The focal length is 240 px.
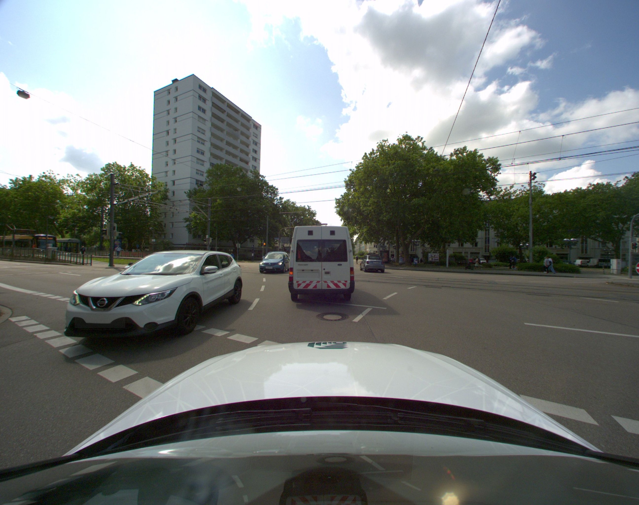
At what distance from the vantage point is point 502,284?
474 inches

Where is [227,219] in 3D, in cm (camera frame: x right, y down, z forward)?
(-1950, -625, 4824)

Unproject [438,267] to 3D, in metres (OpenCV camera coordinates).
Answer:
(14.66, 2.12, 30.62)

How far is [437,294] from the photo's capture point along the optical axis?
8.86 m

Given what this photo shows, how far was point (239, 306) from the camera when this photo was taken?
6.65 m

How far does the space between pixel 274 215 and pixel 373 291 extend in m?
49.3

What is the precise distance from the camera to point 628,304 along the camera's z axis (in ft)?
24.3

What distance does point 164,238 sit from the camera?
209 ft

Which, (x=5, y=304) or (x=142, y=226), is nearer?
(x=5, y=304)

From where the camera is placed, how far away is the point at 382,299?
25.2 feet

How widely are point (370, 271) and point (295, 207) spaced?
58259 mm

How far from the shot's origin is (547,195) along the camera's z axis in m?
49.0

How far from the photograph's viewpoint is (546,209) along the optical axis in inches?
1782

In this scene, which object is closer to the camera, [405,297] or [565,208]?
[405,297]

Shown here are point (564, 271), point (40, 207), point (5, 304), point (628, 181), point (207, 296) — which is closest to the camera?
point (207, 296)

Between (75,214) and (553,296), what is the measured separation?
73.8 m

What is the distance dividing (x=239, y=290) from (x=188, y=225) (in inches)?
2215

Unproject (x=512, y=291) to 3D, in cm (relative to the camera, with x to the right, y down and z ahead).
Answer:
(769, 164, 977)

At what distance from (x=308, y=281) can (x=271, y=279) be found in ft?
23.2

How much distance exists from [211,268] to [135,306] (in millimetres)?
1587

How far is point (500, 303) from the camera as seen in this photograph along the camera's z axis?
7.35m

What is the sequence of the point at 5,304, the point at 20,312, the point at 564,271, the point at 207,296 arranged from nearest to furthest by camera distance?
the point at 207,296 < the point at 20,312 < the point at 5,304 < the point at 564,271

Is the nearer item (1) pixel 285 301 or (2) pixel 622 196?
(1) pixel 285 301
